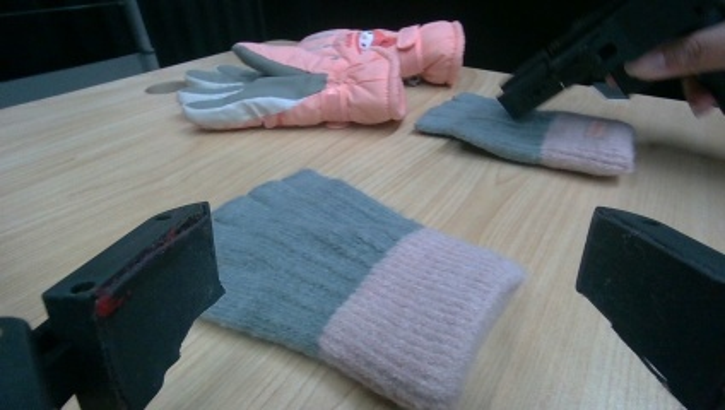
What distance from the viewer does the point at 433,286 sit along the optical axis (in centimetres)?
14.7

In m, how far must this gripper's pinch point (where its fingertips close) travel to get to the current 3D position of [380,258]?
0.056

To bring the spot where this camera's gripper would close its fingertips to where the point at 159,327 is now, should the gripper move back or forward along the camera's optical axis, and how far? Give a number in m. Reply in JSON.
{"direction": "back", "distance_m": 0.042}

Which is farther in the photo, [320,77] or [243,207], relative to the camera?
[320,77]

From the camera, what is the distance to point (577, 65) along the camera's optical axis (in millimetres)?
235

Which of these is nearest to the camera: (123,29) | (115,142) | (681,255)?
(681,255)

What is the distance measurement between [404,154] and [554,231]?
119 mm

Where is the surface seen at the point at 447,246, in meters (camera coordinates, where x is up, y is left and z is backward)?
(-0.019, -0.038, -0.168)

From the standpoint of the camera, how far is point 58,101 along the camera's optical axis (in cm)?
40.2

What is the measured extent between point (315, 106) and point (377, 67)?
60 millimetres

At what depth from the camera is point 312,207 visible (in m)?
0.208

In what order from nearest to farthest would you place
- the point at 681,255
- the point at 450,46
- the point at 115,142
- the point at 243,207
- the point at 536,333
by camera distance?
the point at 681,255
the point at 536,333
the point at 243,207
the point at 115,142
the point at 450,46

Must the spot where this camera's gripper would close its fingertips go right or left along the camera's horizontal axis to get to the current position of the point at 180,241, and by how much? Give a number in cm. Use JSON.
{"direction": "left", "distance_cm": 4.8}

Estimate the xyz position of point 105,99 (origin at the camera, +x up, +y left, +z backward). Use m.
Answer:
(0.115, 0.281, -0.402)

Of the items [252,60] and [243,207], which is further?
[252,60]

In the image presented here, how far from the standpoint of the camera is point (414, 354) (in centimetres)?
12.5

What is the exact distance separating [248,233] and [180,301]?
4.58 inches

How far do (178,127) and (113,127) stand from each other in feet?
0.206

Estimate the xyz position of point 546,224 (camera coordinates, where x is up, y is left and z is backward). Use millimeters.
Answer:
(-11, -103, -208)

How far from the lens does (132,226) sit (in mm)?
215

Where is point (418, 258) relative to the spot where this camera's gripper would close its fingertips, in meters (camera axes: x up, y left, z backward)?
(-0.016, -0.015, -0.049)

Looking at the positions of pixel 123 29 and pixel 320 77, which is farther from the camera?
pixel 123 29

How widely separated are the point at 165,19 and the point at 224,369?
1.689 metres

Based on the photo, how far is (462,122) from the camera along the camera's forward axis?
11.74 inches

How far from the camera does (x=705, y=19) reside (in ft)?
0.680

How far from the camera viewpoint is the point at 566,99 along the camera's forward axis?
1.215ft

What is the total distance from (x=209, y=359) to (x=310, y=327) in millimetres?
42
